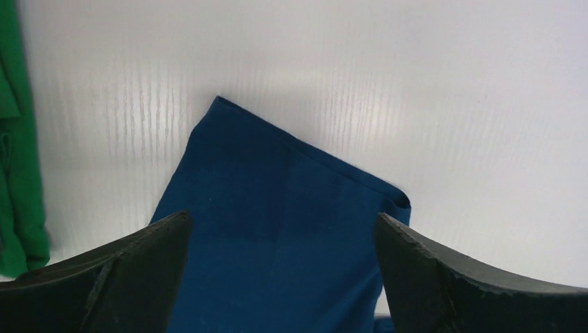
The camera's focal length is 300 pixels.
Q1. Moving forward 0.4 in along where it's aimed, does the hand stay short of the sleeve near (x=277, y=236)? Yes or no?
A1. Yes

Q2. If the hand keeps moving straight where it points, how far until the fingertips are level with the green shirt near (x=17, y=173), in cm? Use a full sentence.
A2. Moving straight along its axis, the tool tip reaches the level of the green shirt near (x=17, y=173) after 2.7 cm.

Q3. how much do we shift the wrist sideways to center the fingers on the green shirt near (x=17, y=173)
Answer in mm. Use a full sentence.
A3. In the left-right direction, the green shirt near (x=17, y=173) is displaced from the claw by 149 mm left.

